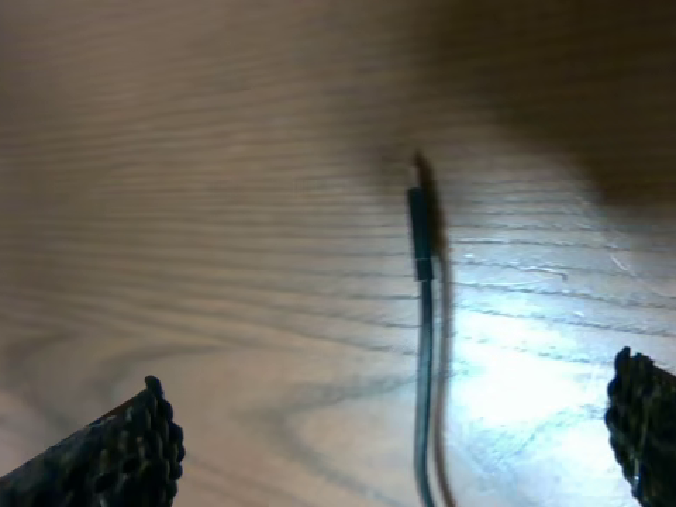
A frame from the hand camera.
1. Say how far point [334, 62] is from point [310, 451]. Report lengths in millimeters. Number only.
156
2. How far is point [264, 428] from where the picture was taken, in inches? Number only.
8.2
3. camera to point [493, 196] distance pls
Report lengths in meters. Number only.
0.136
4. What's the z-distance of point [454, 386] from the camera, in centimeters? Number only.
15.8
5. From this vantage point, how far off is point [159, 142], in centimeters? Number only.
19.1
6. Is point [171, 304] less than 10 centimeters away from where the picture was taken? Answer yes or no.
no
